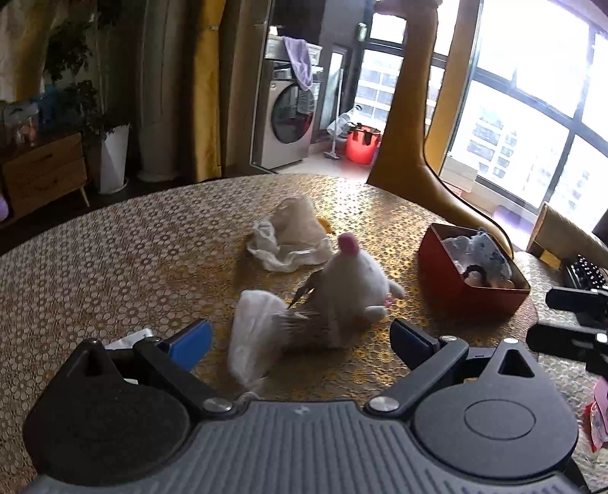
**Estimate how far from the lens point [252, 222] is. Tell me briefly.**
In this image, the depth of point [252, 222] is roughly 20.7 inches.

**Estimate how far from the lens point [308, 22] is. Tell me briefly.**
In this image, the depth of point [308, 22] is roughly 68.0 inches.

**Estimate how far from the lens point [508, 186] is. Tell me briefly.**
In this image, the depth of point [508, 186] is roughly 81.6 inches.

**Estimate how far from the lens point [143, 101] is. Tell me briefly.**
In this image, the depth of point [143, 101] is roughly 50.6 inches.

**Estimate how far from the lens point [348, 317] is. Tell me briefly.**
In this image, the depth of point [348, 317] is roughly 12.9 inches.

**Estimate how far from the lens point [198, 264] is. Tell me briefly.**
In this image, the depth of point [198, 264] is roughly 16.4 inches.

